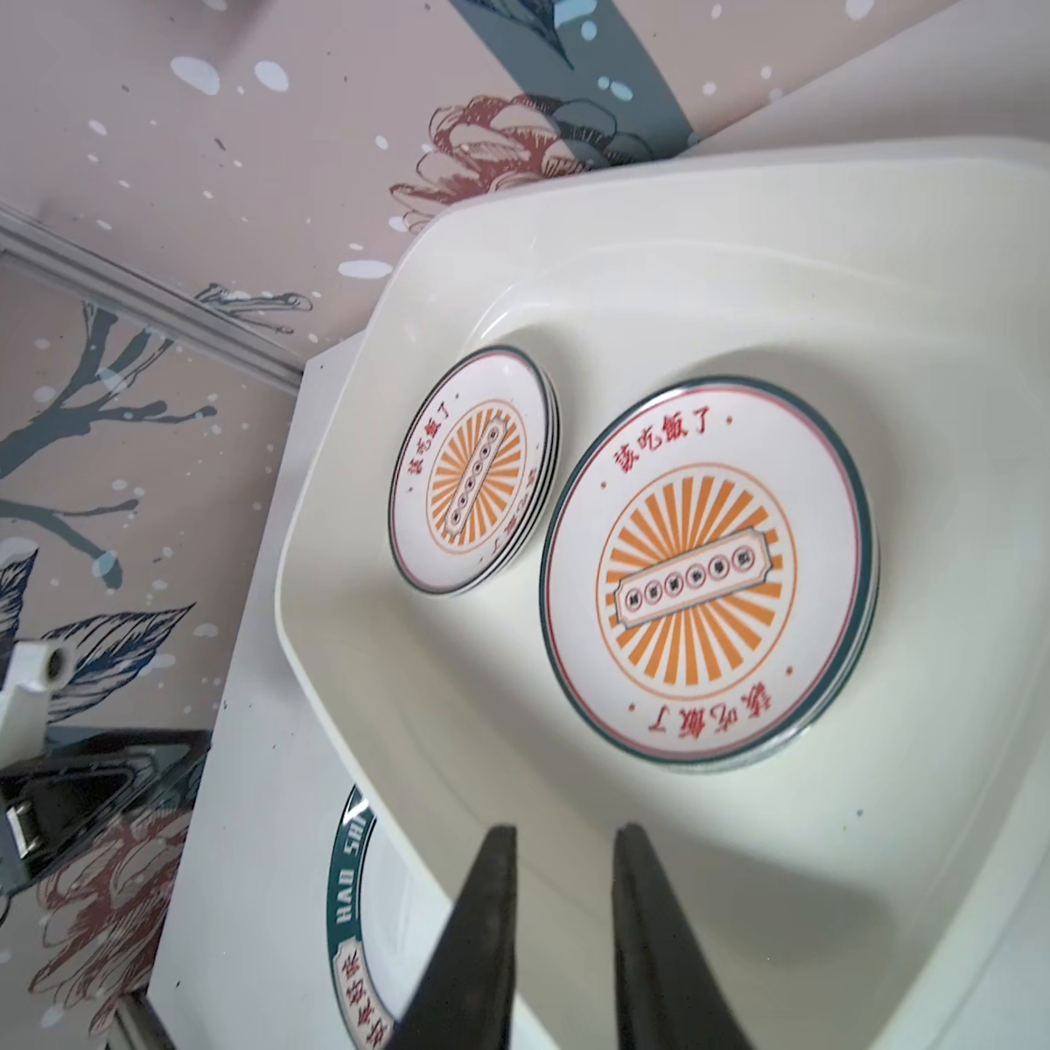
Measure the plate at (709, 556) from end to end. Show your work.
Real size ≈ 17.7 cm
Opposite edges: (709, 378), (709, 765)
Size in the image = 765 − 378 = 387 px
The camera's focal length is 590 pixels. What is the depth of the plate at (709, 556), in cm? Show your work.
Depth = focal length × real size / size in the image = 590 × 17.7 / 387 = 27.0 cm
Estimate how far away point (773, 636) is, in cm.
26.2
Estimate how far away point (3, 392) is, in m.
0.626
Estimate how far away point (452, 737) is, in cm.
37.9
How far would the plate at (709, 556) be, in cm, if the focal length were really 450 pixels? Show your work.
Depth = focal length × real size / size in the image = 450 × 17.7 / 387 = 20.6 cm
